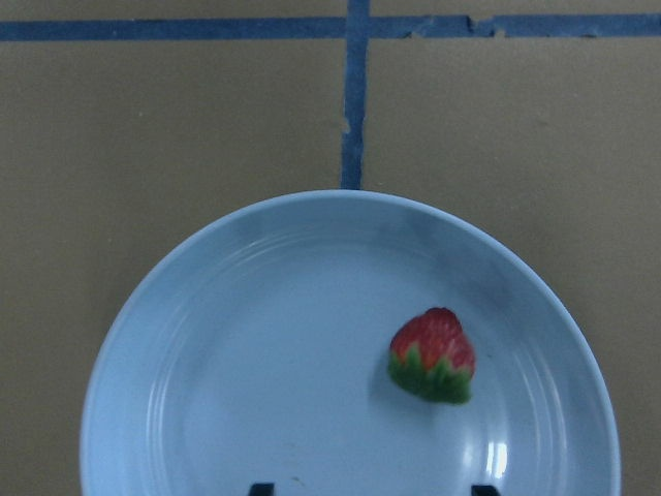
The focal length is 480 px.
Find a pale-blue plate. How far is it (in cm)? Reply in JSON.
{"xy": [206, 392], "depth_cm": 20.4}
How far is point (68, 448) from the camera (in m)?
0.213
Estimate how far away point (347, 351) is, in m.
0.199
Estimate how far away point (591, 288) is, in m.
0.194
